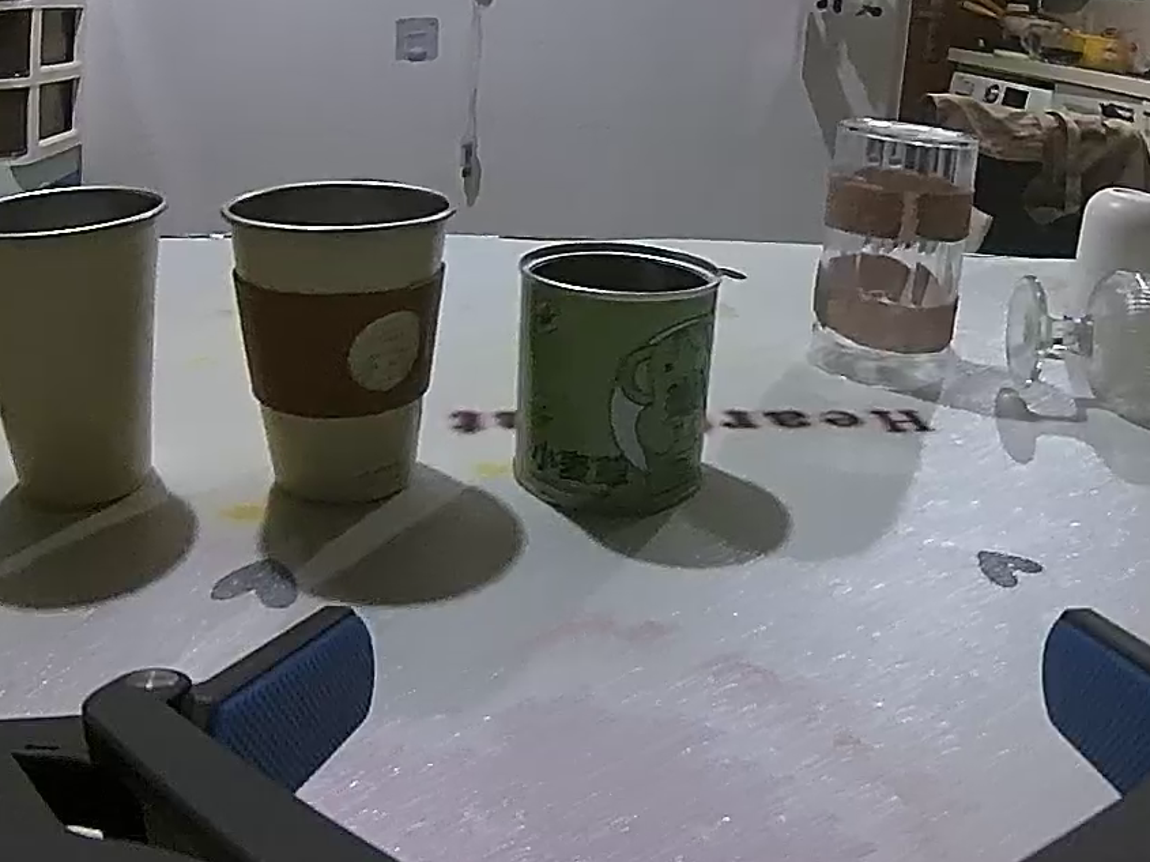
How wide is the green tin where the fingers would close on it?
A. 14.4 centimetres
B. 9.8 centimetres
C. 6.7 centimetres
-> C
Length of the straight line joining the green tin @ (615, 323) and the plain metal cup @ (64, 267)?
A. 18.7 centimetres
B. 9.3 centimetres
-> A
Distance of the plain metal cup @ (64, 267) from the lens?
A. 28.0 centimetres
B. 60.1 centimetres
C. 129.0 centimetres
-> A
